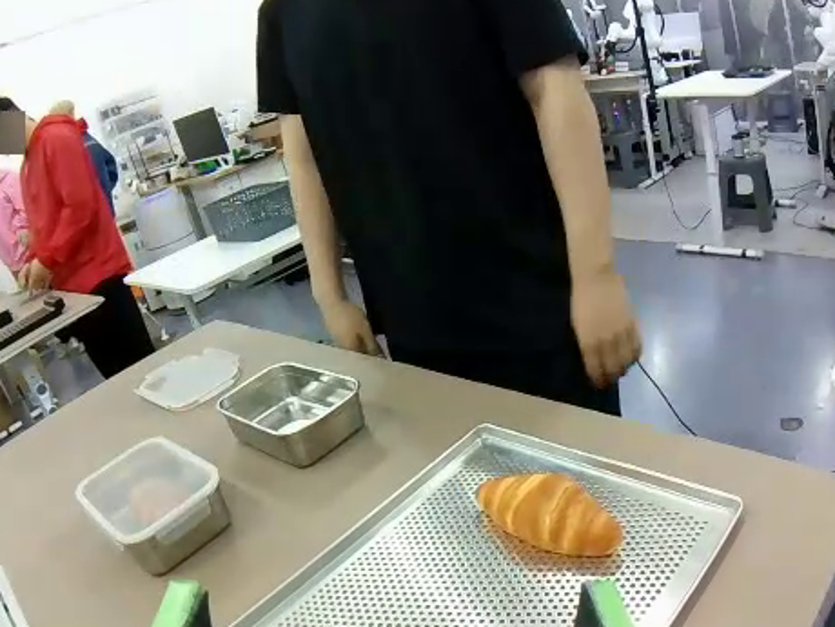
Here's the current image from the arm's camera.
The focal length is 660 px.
For the golden croissant-shaped bread, is its width over 3 centimeters?
A) Yes
B) No
A
how far away is the golden croissant-shaped bread from the camera in this shot
A) 52.7 centimeters
B) 99.3 centimeters
A
